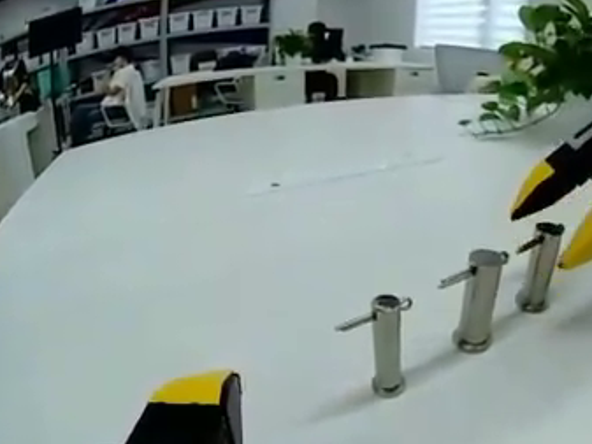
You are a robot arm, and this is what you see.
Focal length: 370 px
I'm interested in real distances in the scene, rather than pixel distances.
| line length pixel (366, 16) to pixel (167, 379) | 620.8cm |
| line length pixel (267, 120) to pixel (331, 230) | 58.1cm |
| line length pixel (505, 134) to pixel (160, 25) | 521.0cm |
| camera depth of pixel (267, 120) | 87.6cm |
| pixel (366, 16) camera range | 530.3cm |
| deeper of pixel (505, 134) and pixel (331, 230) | pixel (505, 134) |
